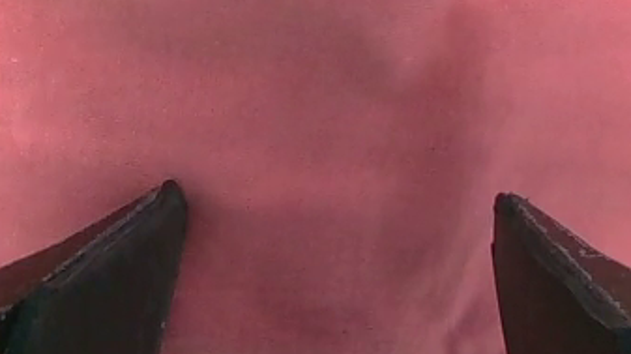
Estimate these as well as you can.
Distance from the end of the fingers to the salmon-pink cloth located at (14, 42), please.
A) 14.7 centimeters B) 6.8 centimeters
B
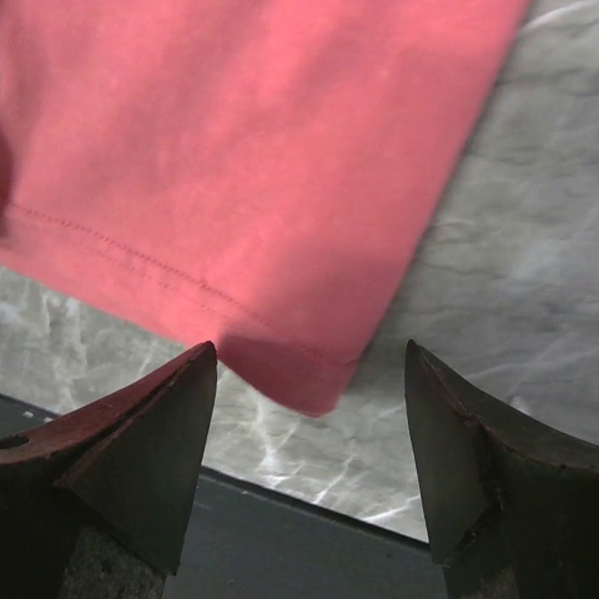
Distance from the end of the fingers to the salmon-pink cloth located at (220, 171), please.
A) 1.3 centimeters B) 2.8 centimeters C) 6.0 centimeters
C
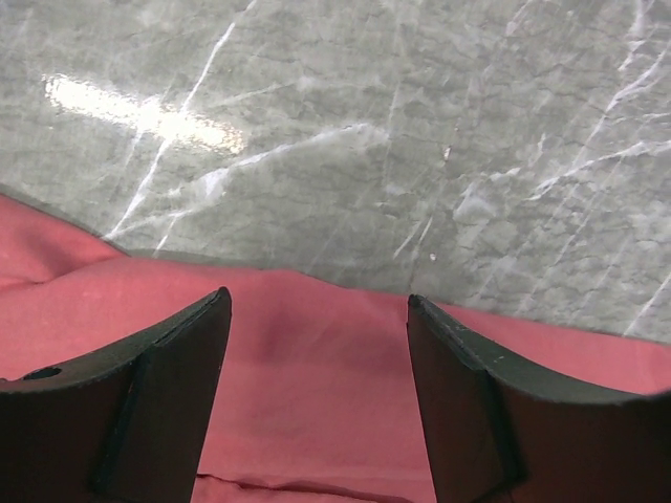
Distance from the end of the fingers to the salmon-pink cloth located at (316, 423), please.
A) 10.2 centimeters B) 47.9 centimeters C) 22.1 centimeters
A
